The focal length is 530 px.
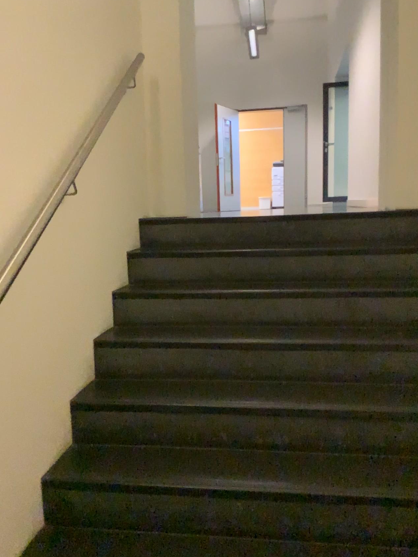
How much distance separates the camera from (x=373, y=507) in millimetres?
1624

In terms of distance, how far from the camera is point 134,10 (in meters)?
3.02

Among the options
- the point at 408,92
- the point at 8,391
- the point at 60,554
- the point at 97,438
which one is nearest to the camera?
the point at 8,391

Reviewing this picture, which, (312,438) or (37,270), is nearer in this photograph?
(37,270)

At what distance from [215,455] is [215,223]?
4.59 feet

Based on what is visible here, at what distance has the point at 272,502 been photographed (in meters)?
1.68

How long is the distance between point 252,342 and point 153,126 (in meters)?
1.63

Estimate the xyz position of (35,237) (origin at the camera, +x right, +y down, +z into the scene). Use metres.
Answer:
(-0.54, -0.13, 1.63)

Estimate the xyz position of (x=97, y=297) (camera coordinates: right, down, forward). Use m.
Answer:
(-0.49, 0.08, 2.30)

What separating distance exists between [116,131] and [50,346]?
46.8 inches

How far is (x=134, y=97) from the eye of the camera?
283 centimetres

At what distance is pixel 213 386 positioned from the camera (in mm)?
2128

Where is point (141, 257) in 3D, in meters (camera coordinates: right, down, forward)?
(-0.36, -0.11, 2.78)

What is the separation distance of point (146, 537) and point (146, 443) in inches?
13.5

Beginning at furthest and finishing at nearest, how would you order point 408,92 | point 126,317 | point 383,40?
point 383,40, point 408,92, point 126,317

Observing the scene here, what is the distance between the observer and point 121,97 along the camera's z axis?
257 cm

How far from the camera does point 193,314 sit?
2421mm

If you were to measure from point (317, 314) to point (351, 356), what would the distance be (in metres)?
0.27

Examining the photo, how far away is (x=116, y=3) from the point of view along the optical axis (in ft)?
8.57

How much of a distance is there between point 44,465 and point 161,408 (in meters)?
0.45

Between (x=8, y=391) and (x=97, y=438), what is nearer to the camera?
(x=8, y=391)

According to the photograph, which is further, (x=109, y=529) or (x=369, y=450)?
(x=369, y=450)

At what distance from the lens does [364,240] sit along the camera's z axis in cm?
267
